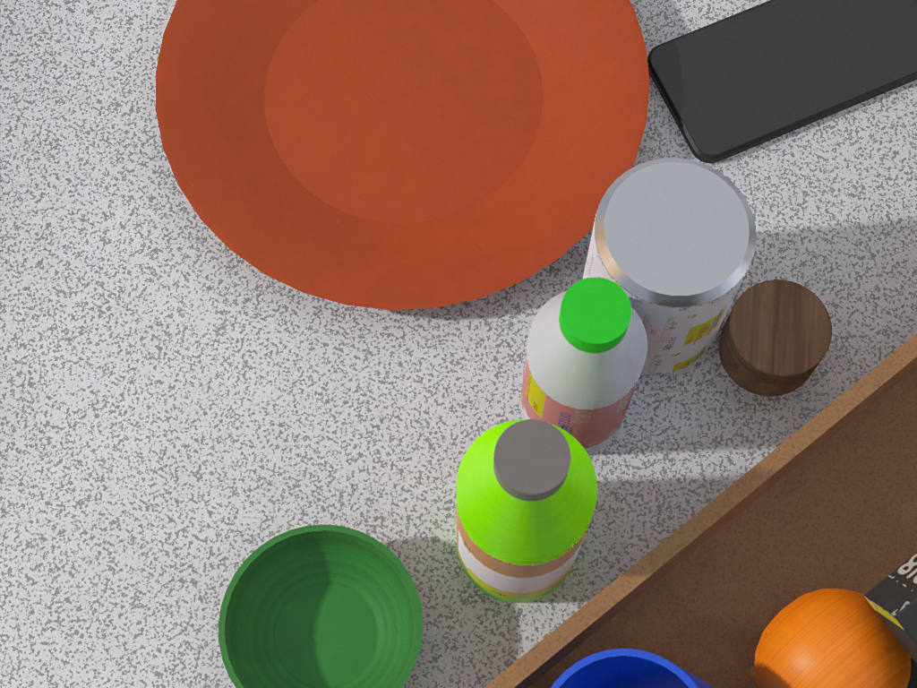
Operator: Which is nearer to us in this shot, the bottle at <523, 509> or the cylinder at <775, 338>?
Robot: The bottle.
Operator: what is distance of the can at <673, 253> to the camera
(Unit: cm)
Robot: 69.0 centimetres.
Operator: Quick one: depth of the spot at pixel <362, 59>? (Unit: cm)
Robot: 84.1 centimetres.
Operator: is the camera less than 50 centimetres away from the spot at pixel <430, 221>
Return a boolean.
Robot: False
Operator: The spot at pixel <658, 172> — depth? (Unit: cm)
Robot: 70.3 centimetres.
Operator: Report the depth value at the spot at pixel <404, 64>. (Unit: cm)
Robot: 84.0 centimetres.
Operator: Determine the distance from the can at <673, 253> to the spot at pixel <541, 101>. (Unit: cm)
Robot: 17.7 centimetres.
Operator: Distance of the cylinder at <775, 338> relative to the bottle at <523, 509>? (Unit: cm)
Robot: 20.6 centimetres.
